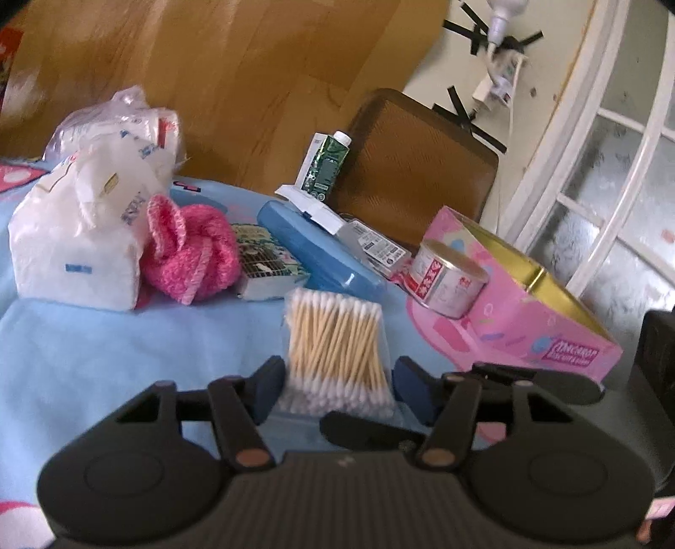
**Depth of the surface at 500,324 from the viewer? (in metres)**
0.293 metres

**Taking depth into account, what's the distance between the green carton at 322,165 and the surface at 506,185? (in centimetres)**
48.0 centimetres

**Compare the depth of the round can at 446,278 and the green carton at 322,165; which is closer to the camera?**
The round can

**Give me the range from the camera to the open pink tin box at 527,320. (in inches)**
11.3 inches

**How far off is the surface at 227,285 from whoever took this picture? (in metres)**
0.175 metres

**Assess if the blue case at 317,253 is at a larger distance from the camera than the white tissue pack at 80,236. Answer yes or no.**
Yes

